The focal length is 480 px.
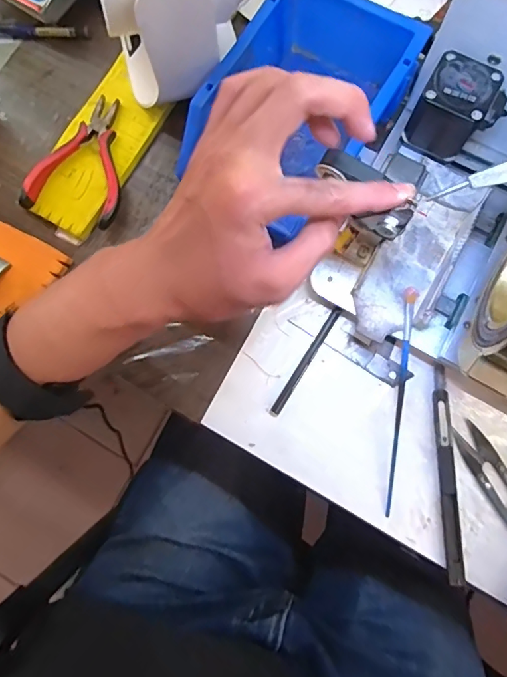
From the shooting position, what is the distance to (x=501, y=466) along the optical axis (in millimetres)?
361

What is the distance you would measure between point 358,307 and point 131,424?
34.46 inches

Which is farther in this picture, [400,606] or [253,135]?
[400,606]

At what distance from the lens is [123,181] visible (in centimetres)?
39.7

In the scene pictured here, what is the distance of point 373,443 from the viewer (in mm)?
369

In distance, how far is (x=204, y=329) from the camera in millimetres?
383

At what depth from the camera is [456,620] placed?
17.94 inches

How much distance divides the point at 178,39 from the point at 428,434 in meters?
0.338

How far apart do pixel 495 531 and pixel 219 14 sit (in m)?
0.410

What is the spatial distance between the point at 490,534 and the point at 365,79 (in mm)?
368

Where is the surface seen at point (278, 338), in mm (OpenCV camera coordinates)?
(20, -2, 380)

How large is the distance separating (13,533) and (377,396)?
1085mm

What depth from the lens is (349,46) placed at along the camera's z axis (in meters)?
0.364

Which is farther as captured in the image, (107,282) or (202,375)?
(202,375)

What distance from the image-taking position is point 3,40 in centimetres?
43.2

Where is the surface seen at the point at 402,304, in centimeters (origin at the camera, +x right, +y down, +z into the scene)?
(11.2, -2.7, 35.3)

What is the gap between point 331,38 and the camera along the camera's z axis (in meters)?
0.365

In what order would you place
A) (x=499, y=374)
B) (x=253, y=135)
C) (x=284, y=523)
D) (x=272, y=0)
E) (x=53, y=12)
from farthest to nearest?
(x=284, y=523) → (x=53, y=12) → (x=272, y=0) → (x=499, y=374) → (x=253, y=135)

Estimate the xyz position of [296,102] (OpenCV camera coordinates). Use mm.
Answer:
(18, -100, 188)

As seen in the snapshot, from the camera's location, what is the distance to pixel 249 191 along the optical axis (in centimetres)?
19.8

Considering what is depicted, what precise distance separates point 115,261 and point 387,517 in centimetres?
26.8

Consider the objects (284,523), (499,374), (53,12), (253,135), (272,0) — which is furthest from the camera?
(284,523)

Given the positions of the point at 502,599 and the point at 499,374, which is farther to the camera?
the point at 502,599
